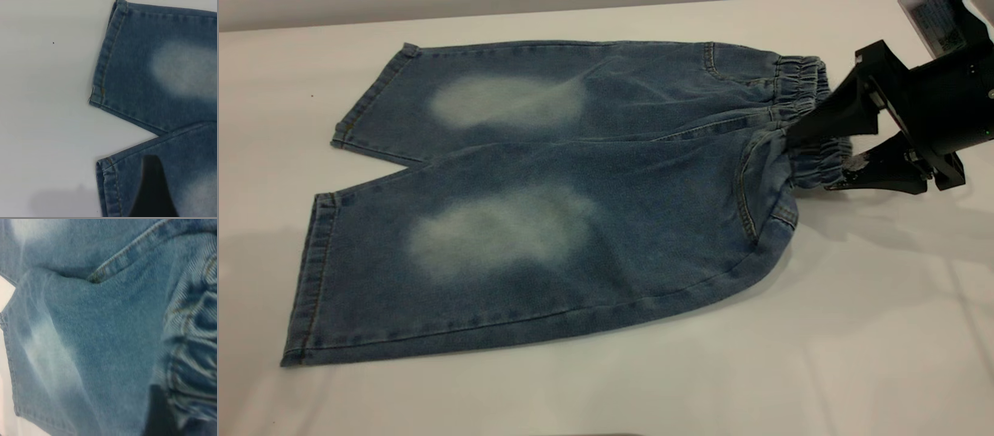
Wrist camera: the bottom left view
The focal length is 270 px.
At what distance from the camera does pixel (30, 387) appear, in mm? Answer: roughly 412 mm
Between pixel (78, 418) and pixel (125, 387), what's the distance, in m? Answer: roughly 0.100 m
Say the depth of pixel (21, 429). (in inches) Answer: roughly 18.1 in
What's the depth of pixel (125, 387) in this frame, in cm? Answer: roughly 24.3 cm
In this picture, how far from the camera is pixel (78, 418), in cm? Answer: roughly 31.4 cm
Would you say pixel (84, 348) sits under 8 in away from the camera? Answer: no
